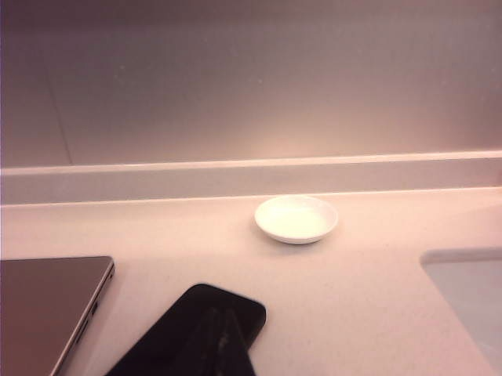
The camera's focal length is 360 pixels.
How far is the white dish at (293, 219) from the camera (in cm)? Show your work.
True span ≈ 10.0 cm
Edges: (255, 219), (337, 219)
Span in pixels = 337 - 255 = 82 px
Depth = focal length · true span / span in pixels = 360 · 10.0 / 82 = 43.9 cm
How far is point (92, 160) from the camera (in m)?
0.516
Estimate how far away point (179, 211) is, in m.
0.497
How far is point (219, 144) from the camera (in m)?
0.511
